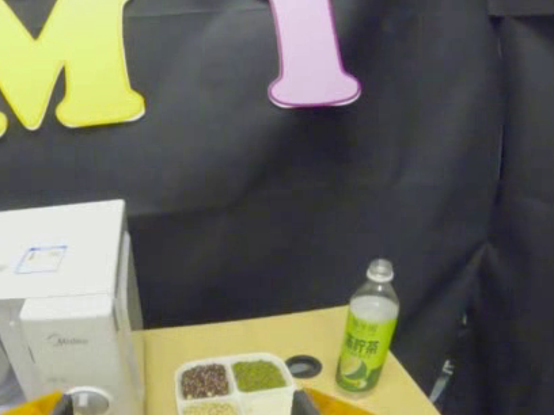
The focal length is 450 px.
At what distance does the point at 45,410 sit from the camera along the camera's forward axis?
0.366 ft

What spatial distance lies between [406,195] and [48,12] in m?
0.775

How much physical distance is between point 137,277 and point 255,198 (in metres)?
0.274

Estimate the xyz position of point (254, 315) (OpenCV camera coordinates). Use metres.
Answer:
(-0.040, 0.246, 0.848)

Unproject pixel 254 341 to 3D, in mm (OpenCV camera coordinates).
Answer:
(-29, 243, 667)

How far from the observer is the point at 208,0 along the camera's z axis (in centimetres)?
67.0

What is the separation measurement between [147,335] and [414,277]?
0.592 metres

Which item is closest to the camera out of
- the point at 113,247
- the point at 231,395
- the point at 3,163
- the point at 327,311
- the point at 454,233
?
the point at 113,247

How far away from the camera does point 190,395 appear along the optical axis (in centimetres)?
51.0

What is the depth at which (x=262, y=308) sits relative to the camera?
848 mm

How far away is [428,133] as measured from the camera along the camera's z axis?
2.728 feet

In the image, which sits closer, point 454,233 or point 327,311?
point 327,311

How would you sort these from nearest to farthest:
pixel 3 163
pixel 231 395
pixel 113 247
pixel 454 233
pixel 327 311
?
pixel 113 247 < pixel 231 395 < pixel 3 163 < pixel 327 311 < pixel 454 233

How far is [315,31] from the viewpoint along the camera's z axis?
2.365 ft

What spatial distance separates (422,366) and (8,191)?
43.46 inches

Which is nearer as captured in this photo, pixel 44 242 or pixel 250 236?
pixel 44 242

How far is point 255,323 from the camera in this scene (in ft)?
2.352

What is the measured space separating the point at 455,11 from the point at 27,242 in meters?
0.918

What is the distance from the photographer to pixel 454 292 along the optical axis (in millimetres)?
984

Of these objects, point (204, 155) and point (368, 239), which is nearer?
point (204, 155)

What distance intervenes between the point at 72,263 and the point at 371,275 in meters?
0.329

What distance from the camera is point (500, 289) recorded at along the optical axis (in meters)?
0.901

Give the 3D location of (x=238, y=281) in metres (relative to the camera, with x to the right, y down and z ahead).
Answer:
(-0.072, 0.161, 0.817)
